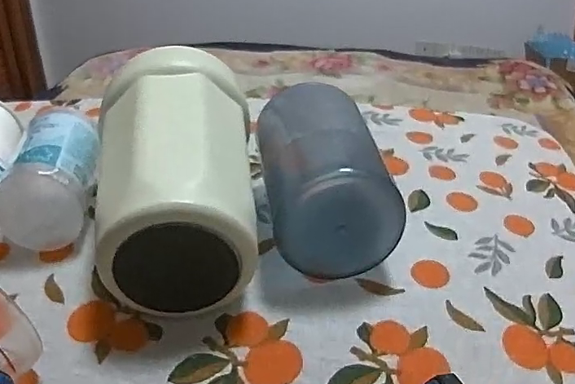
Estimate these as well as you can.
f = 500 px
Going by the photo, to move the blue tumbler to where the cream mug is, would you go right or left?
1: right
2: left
2
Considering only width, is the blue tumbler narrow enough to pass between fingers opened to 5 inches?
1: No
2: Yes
2
